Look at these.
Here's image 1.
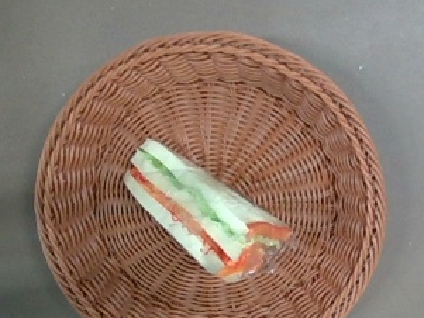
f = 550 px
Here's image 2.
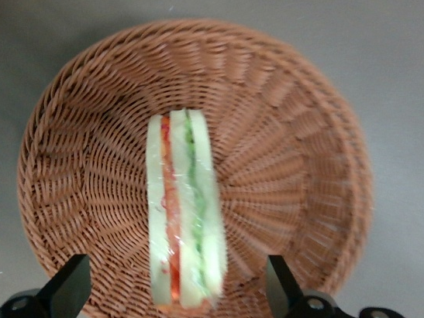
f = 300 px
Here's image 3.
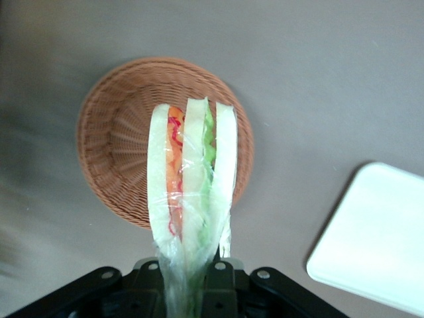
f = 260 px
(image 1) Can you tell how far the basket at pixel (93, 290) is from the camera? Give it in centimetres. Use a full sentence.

The basket at pixel (93, 290) appears at a camera distance of 49.6 centimetres.

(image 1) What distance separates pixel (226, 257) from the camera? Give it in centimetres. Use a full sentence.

From the look of it, pixel (226, 257) is 39.1 centimetres from the camera.

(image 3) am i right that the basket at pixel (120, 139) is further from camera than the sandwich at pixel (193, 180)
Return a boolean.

True

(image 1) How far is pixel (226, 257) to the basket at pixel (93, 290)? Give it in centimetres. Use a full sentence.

The direct distance between pixel (226, 257) and the basket at pixel (93, 290) works out to 16.4 centimetres.

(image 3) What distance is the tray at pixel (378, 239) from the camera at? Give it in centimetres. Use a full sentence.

The z-distance from the camera to the tray at pixel (378, 239) is 49.7 centimetres.

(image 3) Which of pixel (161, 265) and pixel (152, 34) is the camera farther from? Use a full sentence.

Between pixel (152, 34) and pixel (161, 265), the one that lies farther from the camera is pixel (152, 34).

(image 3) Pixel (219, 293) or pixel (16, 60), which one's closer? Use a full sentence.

Comparing pixel (16, 60) and pixel (219, 293), the smaller distance from the camera belongs to pixel (219, 293).

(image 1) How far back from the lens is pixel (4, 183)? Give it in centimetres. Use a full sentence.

Pixel (4, 183) lies at roughly 53.3 centimetres from the camera.

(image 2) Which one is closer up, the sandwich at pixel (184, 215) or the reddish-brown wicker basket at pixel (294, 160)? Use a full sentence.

The sandwich at pixel (184, 215) and the reddish-brown wicker basket at pixel (294, 160) differ in depth, and the closer of them is the sandwich.

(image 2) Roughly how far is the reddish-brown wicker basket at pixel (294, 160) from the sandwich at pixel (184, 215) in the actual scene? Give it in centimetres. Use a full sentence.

The straight-line distance between the reddish-brown wicker basket at pixel (294, 160) and the sandwich at pixel (184, 215) is 12.4 centimetres.

